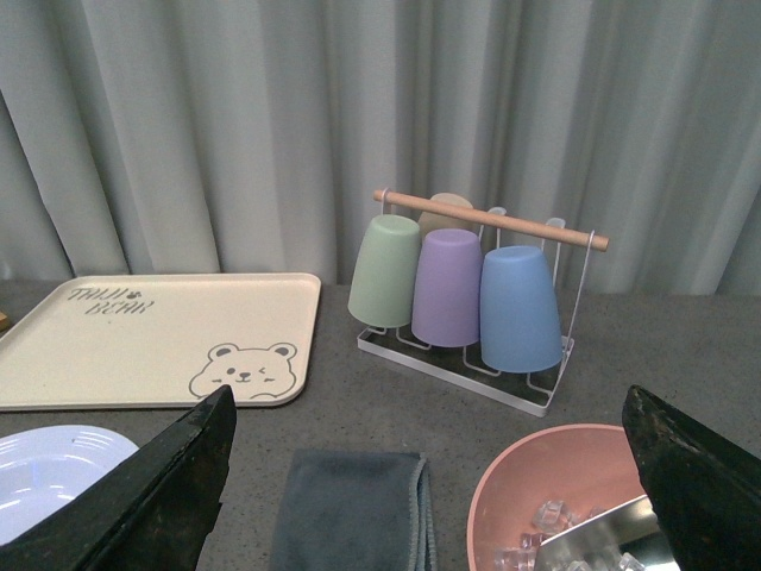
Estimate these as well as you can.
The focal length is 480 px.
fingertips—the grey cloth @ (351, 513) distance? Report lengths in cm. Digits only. 31
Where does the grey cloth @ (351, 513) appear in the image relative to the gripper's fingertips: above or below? below
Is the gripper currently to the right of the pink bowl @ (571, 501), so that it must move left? no
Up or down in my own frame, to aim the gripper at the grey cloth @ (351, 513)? down
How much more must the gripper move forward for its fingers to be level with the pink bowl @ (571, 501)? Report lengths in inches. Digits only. 6
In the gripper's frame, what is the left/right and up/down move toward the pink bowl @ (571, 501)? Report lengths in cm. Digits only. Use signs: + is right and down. [13, 24]
